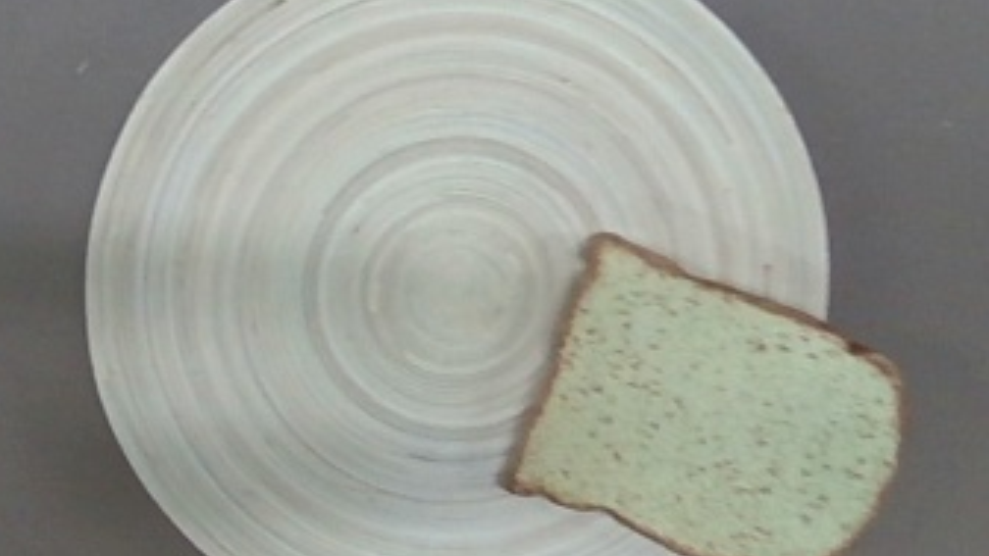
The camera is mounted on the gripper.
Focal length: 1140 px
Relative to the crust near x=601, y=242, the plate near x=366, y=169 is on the left in the image.
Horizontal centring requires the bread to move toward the left.
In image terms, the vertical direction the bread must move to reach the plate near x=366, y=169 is up.
